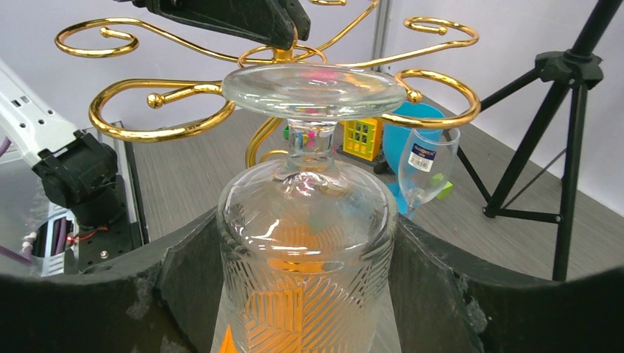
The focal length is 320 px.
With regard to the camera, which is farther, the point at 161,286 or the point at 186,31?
the point at 186,31

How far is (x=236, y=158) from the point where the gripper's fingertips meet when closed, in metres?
0.515

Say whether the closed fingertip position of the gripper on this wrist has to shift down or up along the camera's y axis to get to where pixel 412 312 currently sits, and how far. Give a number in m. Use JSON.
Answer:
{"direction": "down", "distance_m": 0.028}

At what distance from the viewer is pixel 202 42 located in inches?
28.34

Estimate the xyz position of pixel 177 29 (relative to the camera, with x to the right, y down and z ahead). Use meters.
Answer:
(-0.293, -0.319, 0.681)

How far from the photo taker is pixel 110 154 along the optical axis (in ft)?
1.483

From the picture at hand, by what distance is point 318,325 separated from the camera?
10.5 cm

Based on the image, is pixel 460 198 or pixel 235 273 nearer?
pixel 235 273

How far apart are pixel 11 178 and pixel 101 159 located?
315 millimetres

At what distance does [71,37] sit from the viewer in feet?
1.979

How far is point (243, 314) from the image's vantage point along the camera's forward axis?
0.111 m

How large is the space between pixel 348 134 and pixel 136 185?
0.407 m

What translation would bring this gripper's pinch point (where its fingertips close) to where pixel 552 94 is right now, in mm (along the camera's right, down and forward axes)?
(276, -112, 211)

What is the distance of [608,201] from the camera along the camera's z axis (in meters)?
0.552

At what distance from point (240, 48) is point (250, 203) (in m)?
0.756

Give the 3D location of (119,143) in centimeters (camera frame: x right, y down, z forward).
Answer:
(-41.6, -7.3, 67.7)

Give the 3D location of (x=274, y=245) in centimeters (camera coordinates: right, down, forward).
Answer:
(-1.2, 2.0, 9.5)

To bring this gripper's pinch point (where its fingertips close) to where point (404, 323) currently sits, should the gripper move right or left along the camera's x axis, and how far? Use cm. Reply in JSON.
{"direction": "right", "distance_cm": 3.7}

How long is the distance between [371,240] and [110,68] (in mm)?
762

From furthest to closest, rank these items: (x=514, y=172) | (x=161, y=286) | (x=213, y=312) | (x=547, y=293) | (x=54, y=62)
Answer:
(x=54, y=62)
(x=514, y=172)
(x=213, y=312)
(x=161, y=286)
(x=547, y=293)

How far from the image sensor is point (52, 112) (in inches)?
16.21

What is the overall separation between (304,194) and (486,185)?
0.577m

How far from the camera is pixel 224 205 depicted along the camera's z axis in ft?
0.356

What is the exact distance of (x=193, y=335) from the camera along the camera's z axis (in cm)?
10.1

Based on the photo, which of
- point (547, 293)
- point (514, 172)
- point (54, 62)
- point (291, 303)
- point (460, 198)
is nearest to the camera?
point (547, 293)

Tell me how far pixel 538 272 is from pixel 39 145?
2.251ft
